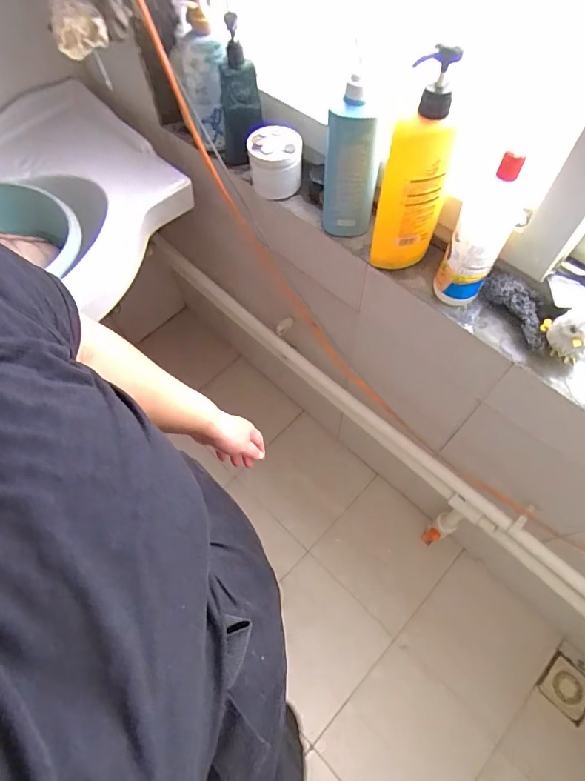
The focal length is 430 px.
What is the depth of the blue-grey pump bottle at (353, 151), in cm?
59.1
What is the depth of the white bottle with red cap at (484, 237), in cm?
52.1
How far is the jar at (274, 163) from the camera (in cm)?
70.7
